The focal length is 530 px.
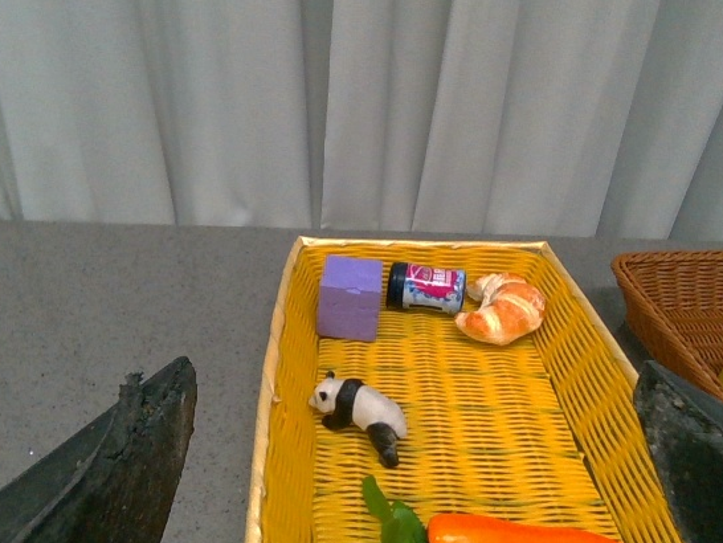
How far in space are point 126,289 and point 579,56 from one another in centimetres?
58.6

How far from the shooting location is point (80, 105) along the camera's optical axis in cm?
62.0

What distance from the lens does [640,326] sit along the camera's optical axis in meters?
0.537

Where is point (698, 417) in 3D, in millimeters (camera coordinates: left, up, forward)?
(-52, -23, 81)

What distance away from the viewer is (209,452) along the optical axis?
1.350ft

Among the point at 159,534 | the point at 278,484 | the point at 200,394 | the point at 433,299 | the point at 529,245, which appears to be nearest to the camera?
the point at 159,534

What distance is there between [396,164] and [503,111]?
14.8 centimetres

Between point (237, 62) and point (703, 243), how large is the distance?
68.7 cm

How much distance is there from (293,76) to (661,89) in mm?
463

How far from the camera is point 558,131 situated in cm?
66.6

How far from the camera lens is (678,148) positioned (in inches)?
27.42

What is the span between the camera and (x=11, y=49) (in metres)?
0.593

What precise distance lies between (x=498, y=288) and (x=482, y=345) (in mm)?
60

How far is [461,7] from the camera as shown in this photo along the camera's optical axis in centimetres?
56.9

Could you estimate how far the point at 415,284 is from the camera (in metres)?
0.544

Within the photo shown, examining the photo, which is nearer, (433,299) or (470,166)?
(433,299)

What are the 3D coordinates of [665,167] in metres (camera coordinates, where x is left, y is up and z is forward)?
(-0.413, 0.141, 0.715)

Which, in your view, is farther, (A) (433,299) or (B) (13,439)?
(A) (433,299)

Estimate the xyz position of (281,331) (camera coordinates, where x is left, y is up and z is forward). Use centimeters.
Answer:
(6.7, -5.0, 44.0)

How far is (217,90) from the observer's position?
0.634m

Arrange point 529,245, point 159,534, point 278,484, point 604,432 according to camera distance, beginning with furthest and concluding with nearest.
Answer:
1. point 529,245
2. point 604,432
3. point 278,484
4. point 159,534

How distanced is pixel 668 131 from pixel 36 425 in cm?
78.1

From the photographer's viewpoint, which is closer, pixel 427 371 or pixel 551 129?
pixel 427 371
